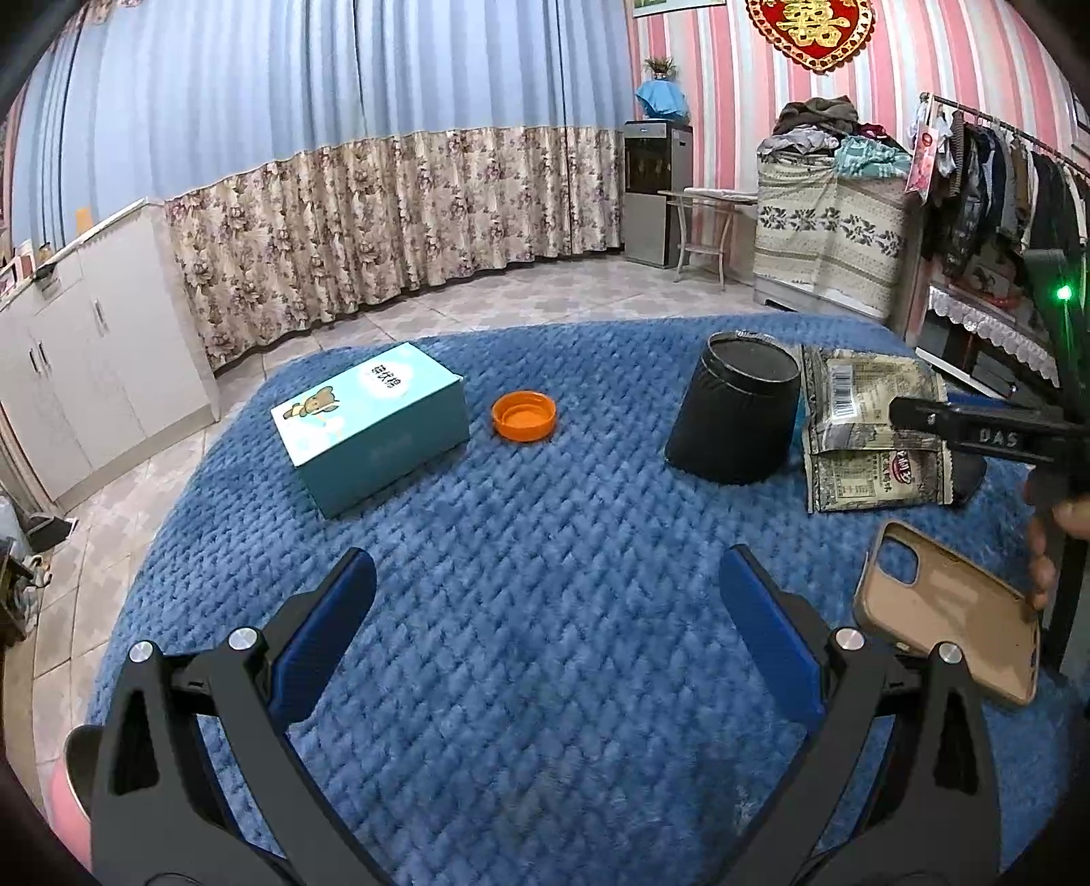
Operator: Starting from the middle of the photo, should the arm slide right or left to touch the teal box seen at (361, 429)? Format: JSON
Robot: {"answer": "left"}
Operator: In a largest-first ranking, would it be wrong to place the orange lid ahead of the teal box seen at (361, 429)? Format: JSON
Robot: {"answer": "yes"}
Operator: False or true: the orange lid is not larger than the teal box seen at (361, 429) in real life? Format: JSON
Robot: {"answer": "true"}
